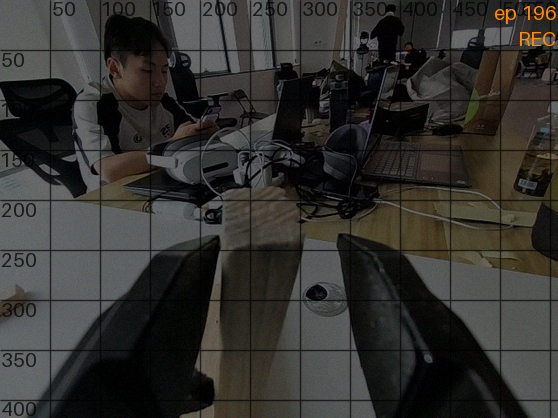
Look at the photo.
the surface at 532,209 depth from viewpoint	48.7 cm
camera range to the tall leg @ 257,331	10.0 cm
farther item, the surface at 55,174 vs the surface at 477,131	the surface at 55,174
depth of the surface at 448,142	89.0 cm
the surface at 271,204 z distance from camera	10.9 cm
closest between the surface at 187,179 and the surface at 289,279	the surface at 289,279
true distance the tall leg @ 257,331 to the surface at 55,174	153.2 cm
